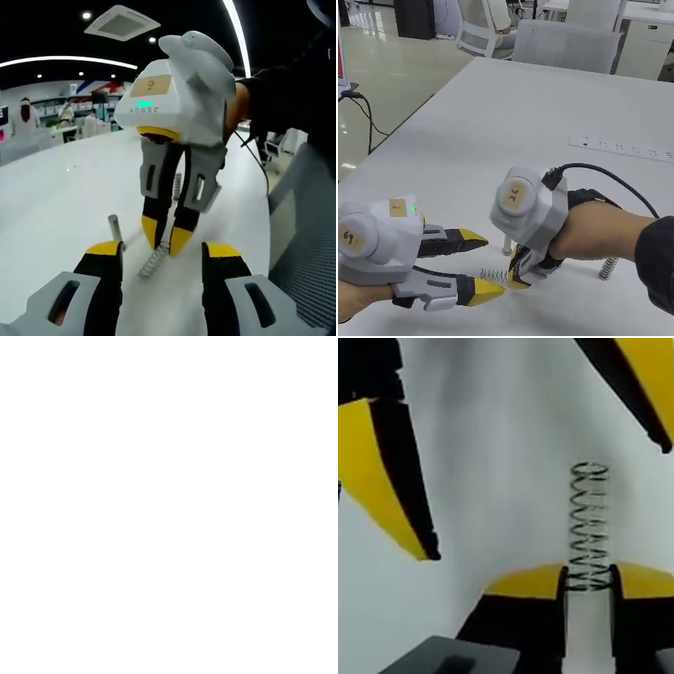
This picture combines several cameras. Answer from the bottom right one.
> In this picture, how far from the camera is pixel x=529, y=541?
~152 millimetres
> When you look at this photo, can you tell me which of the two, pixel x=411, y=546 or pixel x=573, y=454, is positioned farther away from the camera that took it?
Pixel x=573, y=454
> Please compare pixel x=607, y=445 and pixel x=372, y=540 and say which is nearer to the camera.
Pixel x=607, y=445
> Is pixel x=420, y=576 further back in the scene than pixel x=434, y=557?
Yes
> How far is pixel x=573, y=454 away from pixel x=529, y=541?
~47 millimetres
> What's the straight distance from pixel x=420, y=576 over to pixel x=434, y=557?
~76 millimetres
